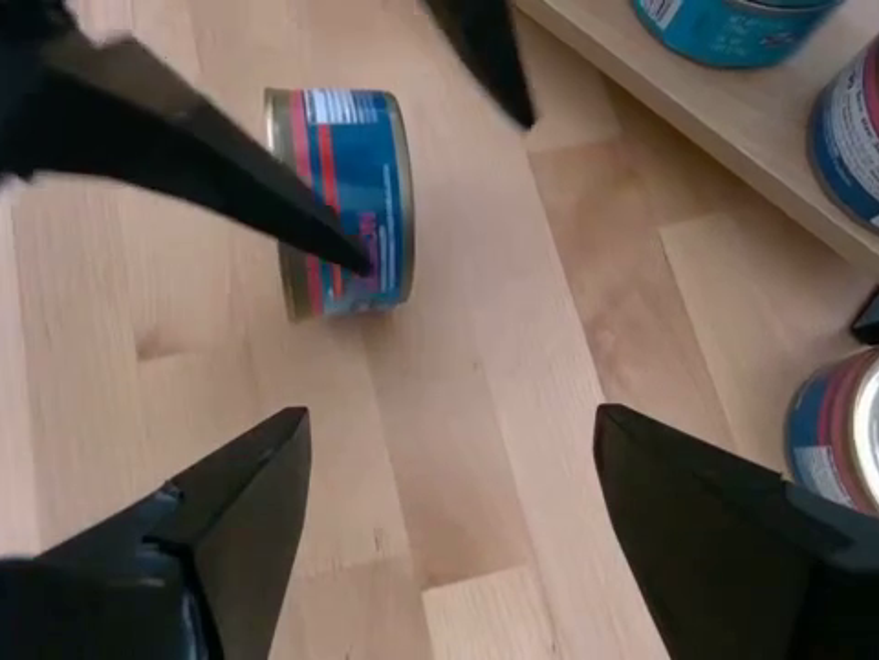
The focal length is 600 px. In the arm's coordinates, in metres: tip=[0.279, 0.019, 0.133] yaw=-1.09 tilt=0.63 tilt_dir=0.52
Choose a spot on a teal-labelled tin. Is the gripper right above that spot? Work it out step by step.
Teal-labelled tin: pixel (726, 33)
Spot straight below the gripper: (431, 466)
Error right in the picture ~ 0.110 m
Error up in the picture ~ 0.156 m
Picture right, in the arm's axes = (cos(yaw), sin(yaw)) = (cos(-1.09), sin(-1.09)) = (0.462, -0.887)
Picture up, in the arm's axes = (-sin(yaw), cos(yaw)) = (0.887, 0.462)
Move = error right * picture right + error up * picture up = 0.110 * (0.462, -0.887) + 0.156 * (0.887, 0.462) = (0.189, -0.025) m
Target = tip + move = (0.279, 0.019) + (0.189, -0.025) = (0.468, -0.006) m
Distance to move = sqrt(0.189**2 + (-0.025)**2) = 0.191 m
Lined up (within 0.02 m)? 0.191 >= 0.02, so no
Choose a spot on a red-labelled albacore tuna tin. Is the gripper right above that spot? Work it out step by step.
Red-labelled albacore tuna tin: pixel (336, 127)
Spot straight below the gripper: (431, 466)
Error right in the picture ~ -0.030 m
Error up in the picture ~ 0.092 m
Picture right, in the arm's axes = (cos(yaw), sin(yaw)) = (cos(-1.09), sin(-1.09)) = (0.462, -0.887)
Picture up, in the arm's axes = (-sin(yaw), cos(yaw)) = (0.887, 0.462)
Move = error right * picture right + error up * picture up = -0.030 * (0.462, -0.887) + 0.092 * (0.887, 0.462) = (0.068, 0.069) m
Target = tip + move = (0.279, 0.019) + (0.068, 0.069) = (0.347, 0.088) m
Distance to move = sqrt(0.068**2 + 0.069**2) = 0.097 m
Lined up (within 0.02 m)? 0.097 >= 0.02, so no
